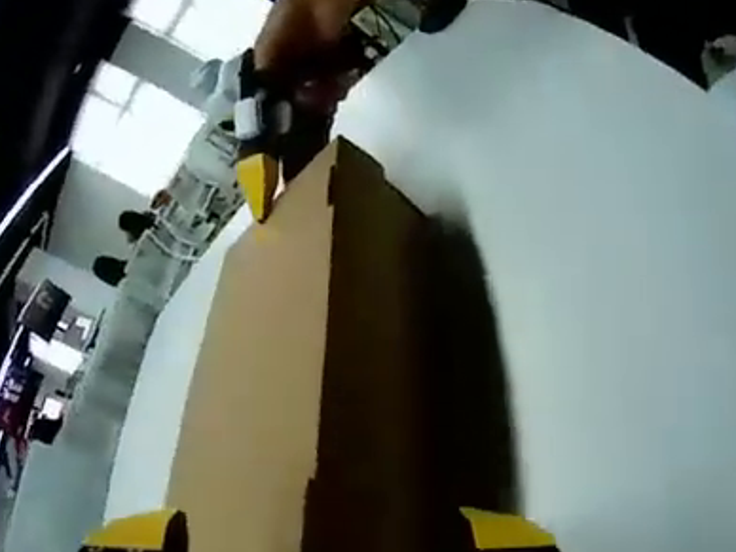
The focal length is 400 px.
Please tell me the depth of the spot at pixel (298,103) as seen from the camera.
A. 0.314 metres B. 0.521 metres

A.

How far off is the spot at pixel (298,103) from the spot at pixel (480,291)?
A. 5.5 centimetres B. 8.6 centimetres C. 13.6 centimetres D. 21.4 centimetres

D.

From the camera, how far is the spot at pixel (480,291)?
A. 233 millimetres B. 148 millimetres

A.

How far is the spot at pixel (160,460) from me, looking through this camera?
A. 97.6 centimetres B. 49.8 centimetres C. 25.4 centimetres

B.

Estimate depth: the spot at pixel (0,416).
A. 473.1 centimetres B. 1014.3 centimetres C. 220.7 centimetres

C.

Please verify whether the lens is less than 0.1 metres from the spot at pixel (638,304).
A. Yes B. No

B.

